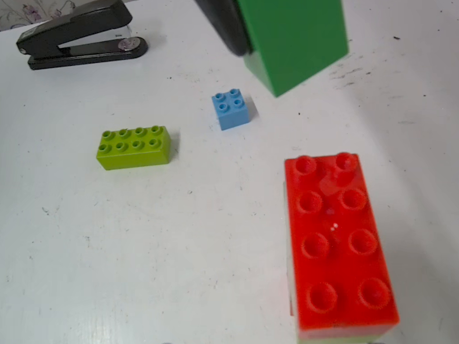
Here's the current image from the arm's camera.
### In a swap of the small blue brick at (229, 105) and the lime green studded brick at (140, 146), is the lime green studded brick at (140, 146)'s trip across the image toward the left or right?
right

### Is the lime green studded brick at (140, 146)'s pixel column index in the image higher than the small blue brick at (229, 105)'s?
no

